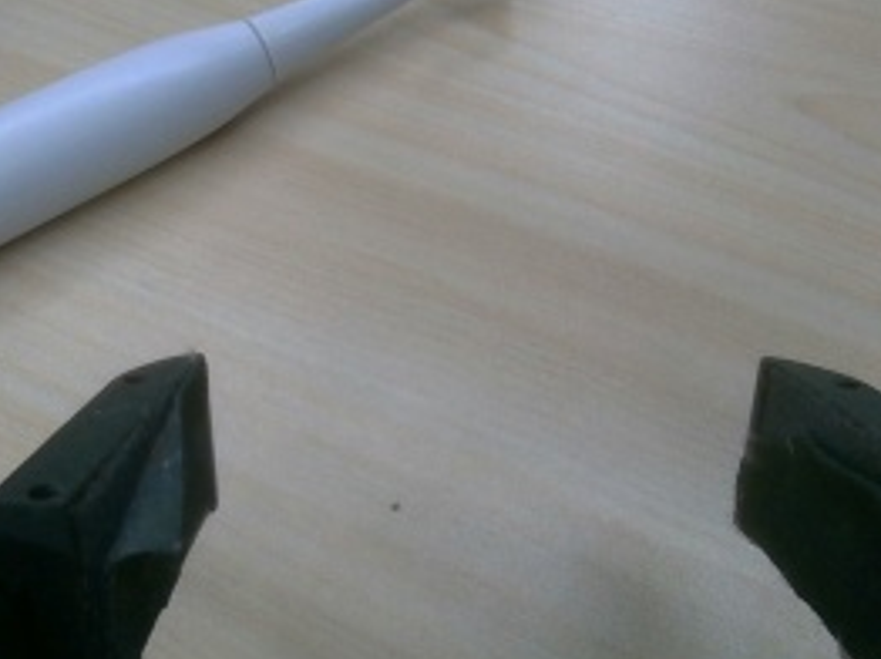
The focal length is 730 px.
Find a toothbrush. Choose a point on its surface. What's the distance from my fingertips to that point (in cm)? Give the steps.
Where the fingertips would meet: at (466, 388), depth ≈ 11.2 cm
Toothbrush: at (35, 136), depth ≈ 15.6 cm
Forward = object depth - fingertip depth = 15.6 - 11.2 = 4.4 cm
Right of the fingertips ≈ -8.9 cm
Down from the fingertips ≈ -5.2 cm
Total distance = sqrt(forward^2 + right^2 + down^2) = sqrt(4.4^2 + (-8.9)^2 + (-5.2)^2) = 11.2 cm
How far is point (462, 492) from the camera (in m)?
0.136
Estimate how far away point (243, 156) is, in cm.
17.9
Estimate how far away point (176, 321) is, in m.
0.157
